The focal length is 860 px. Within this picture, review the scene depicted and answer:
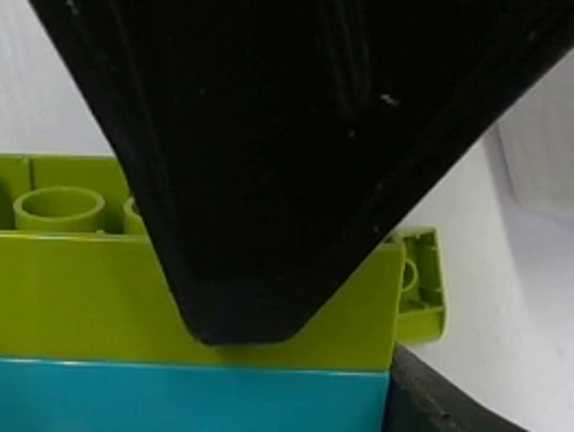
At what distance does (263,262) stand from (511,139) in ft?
0.909

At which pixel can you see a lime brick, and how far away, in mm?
(49, 297), 113 mm

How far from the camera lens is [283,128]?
0.081 metres

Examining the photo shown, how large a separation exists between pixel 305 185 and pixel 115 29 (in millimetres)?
24

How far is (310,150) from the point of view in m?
0.083

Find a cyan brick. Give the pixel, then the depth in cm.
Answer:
[158, 417], 12.0 cm

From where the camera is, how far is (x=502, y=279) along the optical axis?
14.37 inches

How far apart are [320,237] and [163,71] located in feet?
0.077

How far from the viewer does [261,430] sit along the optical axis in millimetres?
122

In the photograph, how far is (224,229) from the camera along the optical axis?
0.293 feet

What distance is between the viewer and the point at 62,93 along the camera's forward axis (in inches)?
12.45

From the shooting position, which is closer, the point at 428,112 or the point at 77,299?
the point at 428,112

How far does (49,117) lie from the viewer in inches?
12.43

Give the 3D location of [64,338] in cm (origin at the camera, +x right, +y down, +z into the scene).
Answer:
(-3.0, 1.7, 11.5)

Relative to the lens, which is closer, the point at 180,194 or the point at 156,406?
the point at 180,194

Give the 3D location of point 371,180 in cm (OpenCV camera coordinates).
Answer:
(0.8, -0.3, 8.4)

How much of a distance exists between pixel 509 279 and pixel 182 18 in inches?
12.20

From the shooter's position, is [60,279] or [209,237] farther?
[60,279]

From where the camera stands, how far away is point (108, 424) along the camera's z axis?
12.0cm
